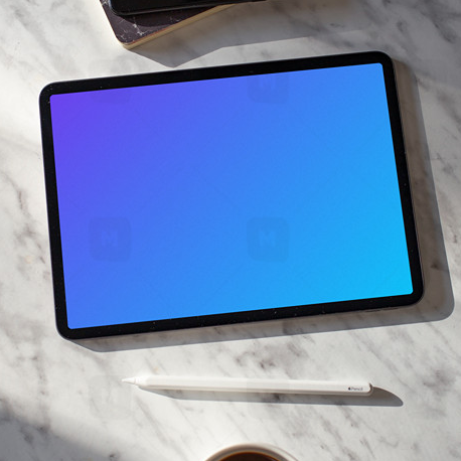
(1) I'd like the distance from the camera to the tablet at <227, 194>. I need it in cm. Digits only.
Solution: 67.5
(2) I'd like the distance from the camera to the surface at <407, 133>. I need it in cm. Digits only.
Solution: 69.0
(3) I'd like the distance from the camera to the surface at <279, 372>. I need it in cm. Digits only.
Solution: 67.4
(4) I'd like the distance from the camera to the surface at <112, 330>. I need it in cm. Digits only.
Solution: 66.7
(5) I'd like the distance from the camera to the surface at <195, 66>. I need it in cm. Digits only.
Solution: 68.9
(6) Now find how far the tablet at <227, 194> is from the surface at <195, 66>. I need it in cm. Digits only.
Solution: 9.3
